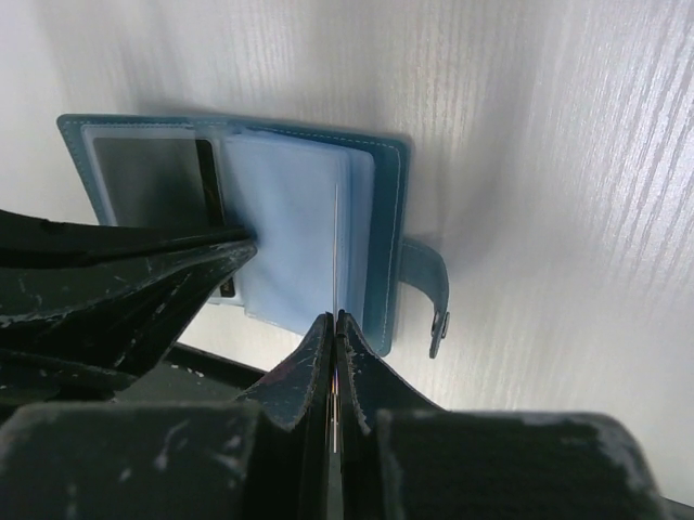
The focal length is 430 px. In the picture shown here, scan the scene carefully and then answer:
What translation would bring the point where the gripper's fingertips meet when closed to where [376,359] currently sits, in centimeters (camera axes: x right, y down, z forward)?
(1.1, 0.2, -4.9)

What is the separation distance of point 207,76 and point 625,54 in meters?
0.153

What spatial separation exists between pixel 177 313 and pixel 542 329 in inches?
6.27

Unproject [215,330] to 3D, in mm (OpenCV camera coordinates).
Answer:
(-82, 42, 265)

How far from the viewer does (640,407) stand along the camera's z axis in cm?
17.0

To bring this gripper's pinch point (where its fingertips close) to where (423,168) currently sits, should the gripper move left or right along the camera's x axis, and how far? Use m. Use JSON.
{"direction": "right", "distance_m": 0.033}

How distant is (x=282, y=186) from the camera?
17.9 cm

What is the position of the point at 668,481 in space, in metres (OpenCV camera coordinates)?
(0.139, 0.094, 0.181)

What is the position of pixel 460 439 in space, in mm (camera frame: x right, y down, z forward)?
(9, 13, 32)

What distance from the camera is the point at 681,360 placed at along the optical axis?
154 mm

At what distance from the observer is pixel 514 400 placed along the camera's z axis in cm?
19.5

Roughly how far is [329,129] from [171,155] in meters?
0.073

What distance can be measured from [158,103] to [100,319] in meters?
0.103

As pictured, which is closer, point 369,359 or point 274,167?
point 369,359

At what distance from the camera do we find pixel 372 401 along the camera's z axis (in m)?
0.076

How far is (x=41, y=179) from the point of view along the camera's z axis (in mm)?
264

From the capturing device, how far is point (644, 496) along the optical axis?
0.030 m

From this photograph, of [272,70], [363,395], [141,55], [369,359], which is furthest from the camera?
[141,55]

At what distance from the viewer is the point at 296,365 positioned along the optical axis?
0.095 meters

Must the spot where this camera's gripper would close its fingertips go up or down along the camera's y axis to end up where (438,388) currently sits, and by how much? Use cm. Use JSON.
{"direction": "down", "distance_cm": 4.2}

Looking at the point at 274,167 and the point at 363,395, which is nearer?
the point at 363,395

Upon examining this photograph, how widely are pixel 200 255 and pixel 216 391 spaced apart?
150 mm

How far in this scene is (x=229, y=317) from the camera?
0.253m

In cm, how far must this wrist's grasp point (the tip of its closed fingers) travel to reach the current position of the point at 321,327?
2.6

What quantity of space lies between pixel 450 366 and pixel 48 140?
0.257m

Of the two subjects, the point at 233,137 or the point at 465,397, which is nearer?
the point at 233,137

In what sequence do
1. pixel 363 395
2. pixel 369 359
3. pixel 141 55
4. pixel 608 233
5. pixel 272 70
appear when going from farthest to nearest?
pixel 141 55 > pixel 272 70 > pixel 608 233 > pixel 369 359 > pixel 363 395
